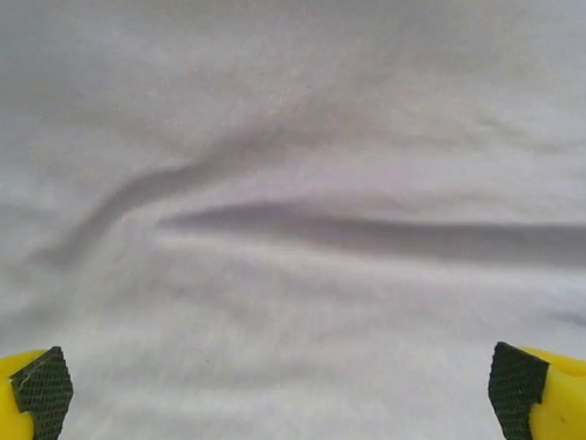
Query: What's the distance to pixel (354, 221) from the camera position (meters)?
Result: 0.17m.
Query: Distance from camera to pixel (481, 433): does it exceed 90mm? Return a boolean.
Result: True
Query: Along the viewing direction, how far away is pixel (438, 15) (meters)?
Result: 0.16m.
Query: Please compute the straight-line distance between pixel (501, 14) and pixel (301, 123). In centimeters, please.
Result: 8cm.
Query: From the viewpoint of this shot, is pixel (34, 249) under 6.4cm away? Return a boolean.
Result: False
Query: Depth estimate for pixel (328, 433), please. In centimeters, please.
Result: 18cm.
